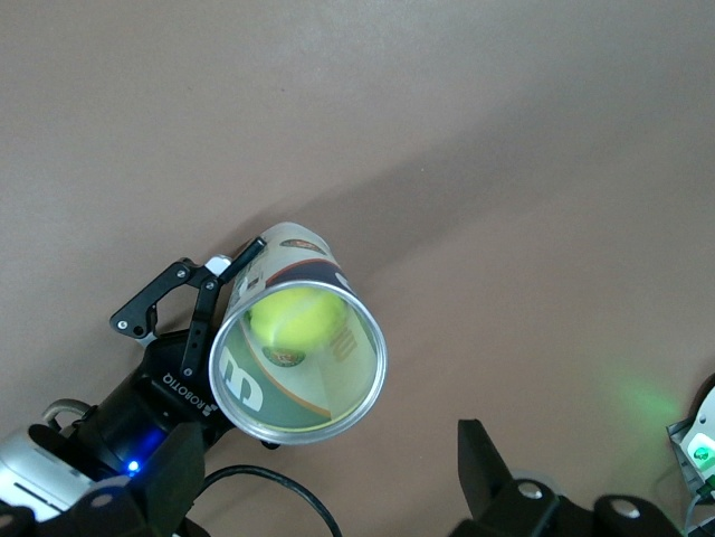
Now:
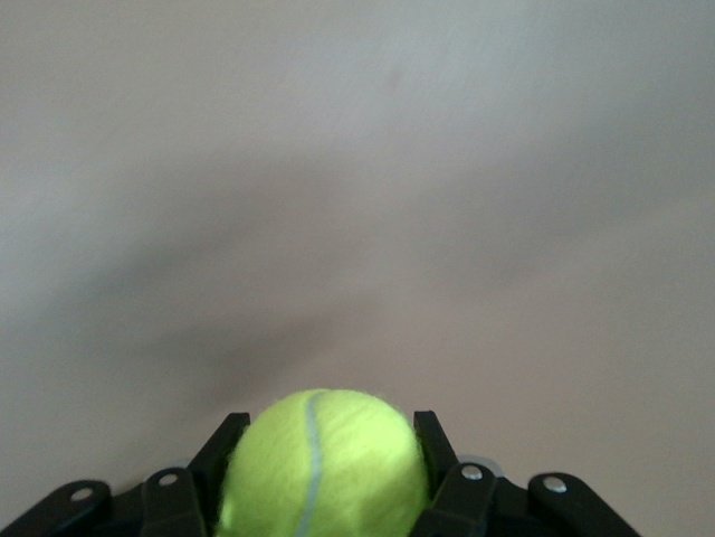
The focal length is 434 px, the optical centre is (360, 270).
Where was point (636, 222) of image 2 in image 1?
out of view
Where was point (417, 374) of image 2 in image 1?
[498, 72]
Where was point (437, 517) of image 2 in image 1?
on the gripper
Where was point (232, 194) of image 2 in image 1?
out of view
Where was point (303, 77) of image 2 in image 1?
out of view
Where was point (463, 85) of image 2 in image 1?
out of view
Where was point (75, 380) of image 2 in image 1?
[199, 95]
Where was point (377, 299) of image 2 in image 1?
out of view
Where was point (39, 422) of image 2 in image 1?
[169, 144]
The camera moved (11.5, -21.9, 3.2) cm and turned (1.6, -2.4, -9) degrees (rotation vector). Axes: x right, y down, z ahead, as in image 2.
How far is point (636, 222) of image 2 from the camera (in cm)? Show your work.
Same point in image 1: out of view, so can't triangulate
Estimated depth ≈ 32.2 cm
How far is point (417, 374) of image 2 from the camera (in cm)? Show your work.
Same point in image 1: (498, 72)
Lens distortion: small
Without the rotation = (498, 72) rotated by (-1.6, 2.4, 9) degrees = (545, 109)
Disparity in y = 109 - 374 = -265 px
Pixels from centre = 109 - 270 = -161 px
Depth = (focal length * move down - pixels from centre * move ahead) / disparity = (434 * (-21.9) - (-161) * 3.2) / (-265) = (-9504.6 - (-515.2)) / (-265) = -8989.4 / (-265) = 33.9 cm
